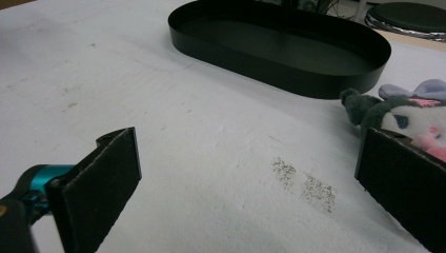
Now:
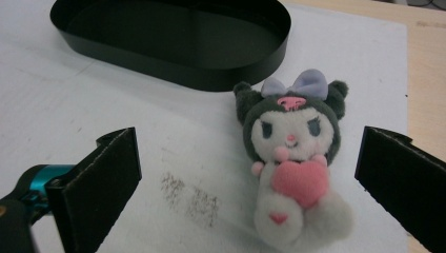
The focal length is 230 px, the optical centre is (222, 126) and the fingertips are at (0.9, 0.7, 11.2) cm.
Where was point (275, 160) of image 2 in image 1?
[420, 145]
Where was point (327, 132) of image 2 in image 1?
out of view
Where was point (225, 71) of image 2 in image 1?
[328, 77]
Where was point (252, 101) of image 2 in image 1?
[368, 103]
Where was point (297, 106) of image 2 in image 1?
[433, 104]
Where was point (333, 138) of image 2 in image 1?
out of view
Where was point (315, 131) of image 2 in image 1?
out of view
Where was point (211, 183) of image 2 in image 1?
[323, 174]
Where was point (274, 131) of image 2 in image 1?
[411, 122]
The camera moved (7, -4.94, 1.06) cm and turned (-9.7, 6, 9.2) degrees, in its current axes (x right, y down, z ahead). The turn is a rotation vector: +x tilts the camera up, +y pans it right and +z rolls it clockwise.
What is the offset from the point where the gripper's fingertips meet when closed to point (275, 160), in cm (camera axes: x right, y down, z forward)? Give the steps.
In image 1: (420, 145)
Lens distortion: small
With the camera's turn undone = (420, 145) rotated by (9.7, -6, -9.2) degrees = (381, 78)
Shift in x = 381 - 275 = 106 px
Pixels from centre = 381 - 222 = 159 px
Depth = (focal length · move right - pixels from centre · move ahead) / shift = (230 · 7 - 159 · 1.06) / 106 = (1610 - 168.54) / 106 = 1441.46 / 106 = 13.6 cm
Right of the camera = (x - centre x) · depth / focal length = (275 - 222) · 13.6 / 230 = 3.1 cm
Down from the camera = (y - centre y) · depth / focal length = (160 - 126) · 13.6 / 230 = 2.0 cm
From the fingertips = (right, down, depth) - fingertips = (3.1, 2.0, 13.6) - (0.9, 0.7, 11.2) = (2.2, 1.3, 2.4) cm
Between the fingers? no
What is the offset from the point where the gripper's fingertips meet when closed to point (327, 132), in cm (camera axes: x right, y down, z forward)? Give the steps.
In image 1: out of view, so can't triangulate
Estimated depth ≈ 13.9 cm
Right of the camera = (x - centre x) · depth / focal length = (327 - 222) · 13.9 / 230 = 6.3 cm
Down from the camera = (y - centre y) · depth / focal length = (132 - 126) · 13.9 / 230 = 0.4 cm
From the fingertips = (right, down, depth) - fingertips = (6.3, 0.4, 13.9) - (0.9, 0.7, 11.2) = (5.4, -0.3, 2.7) cm
Between the fingers? no
